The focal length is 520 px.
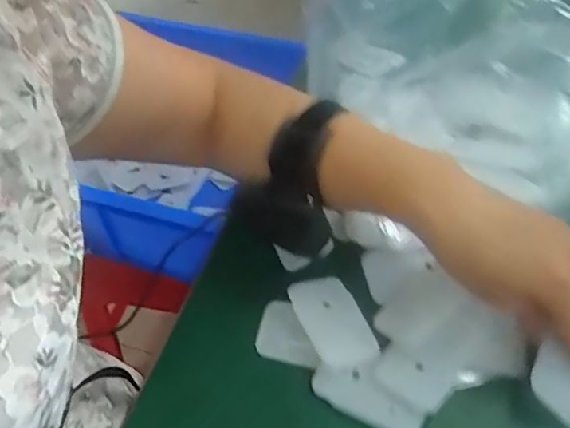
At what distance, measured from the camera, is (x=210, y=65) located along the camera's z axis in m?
0.357

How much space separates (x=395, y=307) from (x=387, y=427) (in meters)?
0.083

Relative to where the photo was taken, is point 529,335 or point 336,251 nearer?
point 529,335

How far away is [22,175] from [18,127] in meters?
0.020

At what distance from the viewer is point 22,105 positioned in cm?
20.8

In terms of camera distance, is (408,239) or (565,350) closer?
(565,350)

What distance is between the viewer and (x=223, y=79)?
13.99 inches

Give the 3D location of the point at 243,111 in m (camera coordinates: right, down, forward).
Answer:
(-0.028, -0.068, 0.349)

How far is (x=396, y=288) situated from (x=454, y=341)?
0.055 meters

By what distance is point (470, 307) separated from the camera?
33.8cm

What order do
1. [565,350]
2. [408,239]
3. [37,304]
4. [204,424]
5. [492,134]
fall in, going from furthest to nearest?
[492,134] > [408,239] > [204,424] > [565,350] > [37,304]

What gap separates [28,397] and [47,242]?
0.063 metres

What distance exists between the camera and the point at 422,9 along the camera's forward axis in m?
0.378

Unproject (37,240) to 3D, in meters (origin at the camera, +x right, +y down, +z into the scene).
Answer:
(-0.105, 0.011, 0.221)

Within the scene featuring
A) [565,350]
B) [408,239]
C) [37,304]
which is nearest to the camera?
[37,304]

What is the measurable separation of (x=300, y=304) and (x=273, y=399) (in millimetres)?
64

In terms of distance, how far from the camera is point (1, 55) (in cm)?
20.0

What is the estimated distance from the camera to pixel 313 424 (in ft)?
1.086

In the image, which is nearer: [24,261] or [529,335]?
[24,261]

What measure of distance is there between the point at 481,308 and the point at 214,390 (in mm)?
182

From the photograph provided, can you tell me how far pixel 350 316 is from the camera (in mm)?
354

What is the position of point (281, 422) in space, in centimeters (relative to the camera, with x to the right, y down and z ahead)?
(-0.2, 13.3, 33.5)

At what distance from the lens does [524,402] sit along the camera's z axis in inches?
12.24
